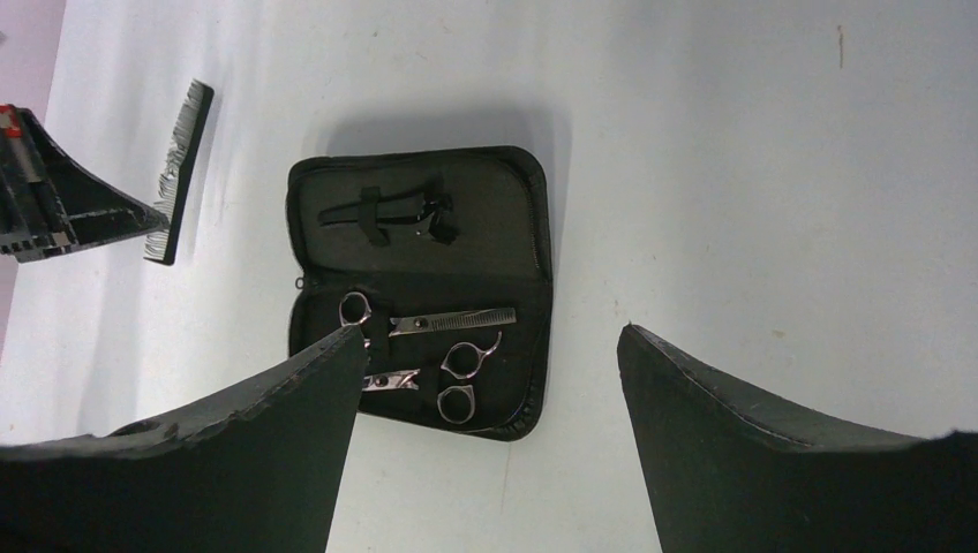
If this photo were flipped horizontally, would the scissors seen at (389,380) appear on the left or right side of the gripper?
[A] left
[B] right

B

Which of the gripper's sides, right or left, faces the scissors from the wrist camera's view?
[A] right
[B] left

B

